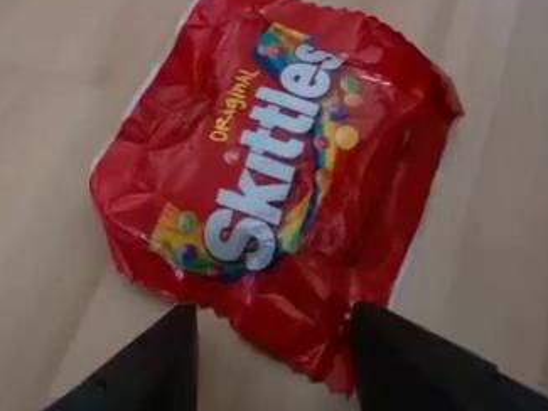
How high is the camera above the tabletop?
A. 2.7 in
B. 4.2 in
B
